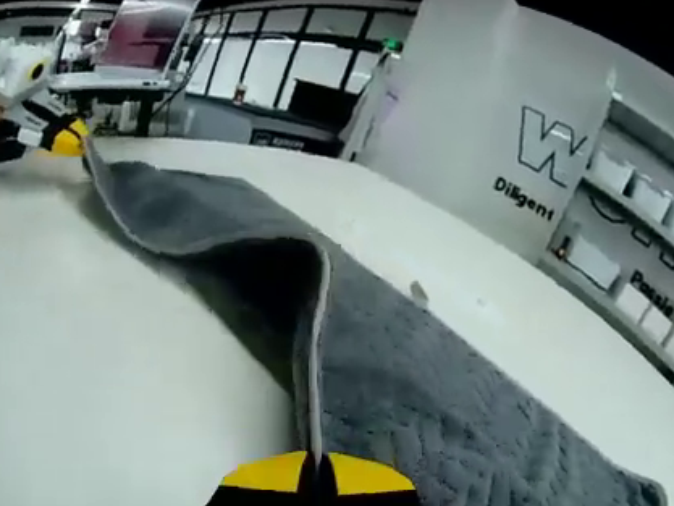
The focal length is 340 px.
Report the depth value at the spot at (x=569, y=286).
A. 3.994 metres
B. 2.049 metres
B. 2.049 metres
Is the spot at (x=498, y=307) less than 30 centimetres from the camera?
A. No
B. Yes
A. No
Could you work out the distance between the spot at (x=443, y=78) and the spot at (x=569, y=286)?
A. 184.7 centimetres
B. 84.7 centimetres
A. 184.7 centimetres
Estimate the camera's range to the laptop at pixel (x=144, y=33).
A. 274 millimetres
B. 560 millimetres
B. 560 millimetres
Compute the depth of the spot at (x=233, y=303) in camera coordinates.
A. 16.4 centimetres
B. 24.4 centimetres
B. 24.4 centimetres
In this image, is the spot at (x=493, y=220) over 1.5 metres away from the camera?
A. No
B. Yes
B. Yes
